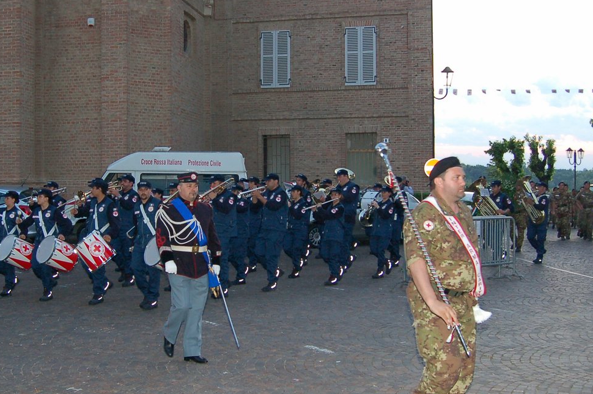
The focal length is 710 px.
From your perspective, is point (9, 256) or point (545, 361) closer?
point (545, 361)

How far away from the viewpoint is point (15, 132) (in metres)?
21.3

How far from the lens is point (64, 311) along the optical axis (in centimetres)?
964

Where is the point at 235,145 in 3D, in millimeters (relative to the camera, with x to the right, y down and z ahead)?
(-2253, -1923, 25911)

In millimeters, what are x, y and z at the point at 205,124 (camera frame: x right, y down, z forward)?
(-3360, -2669, 25854)

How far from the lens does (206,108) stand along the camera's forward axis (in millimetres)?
25819

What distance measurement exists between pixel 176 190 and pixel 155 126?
14.7 meters

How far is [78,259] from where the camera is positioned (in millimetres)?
10628

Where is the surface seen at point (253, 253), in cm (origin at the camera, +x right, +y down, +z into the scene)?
(-82, 106, 1333)

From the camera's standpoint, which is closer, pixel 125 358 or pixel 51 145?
pixel 125 358

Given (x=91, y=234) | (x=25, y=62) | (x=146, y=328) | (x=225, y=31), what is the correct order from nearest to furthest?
1. (x=146, y=328)
2. (x=91, y=234)
3. (x=25, y=62)
4. (x=225, y=31)

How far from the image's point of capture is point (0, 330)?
8.41 meters

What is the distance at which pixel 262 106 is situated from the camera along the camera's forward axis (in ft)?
84.5

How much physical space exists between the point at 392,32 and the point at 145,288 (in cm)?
1766

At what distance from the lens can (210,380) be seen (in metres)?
6.32

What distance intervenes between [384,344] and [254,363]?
1540 mm

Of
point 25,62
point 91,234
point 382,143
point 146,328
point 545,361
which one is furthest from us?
point 25,62

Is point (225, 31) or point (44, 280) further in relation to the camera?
point (225, 31)

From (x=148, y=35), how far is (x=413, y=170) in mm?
10077

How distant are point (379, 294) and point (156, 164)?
8708 mm

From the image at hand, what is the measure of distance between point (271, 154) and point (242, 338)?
718 inches

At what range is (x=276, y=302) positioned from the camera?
1050 centimetres

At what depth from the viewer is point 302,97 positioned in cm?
2550
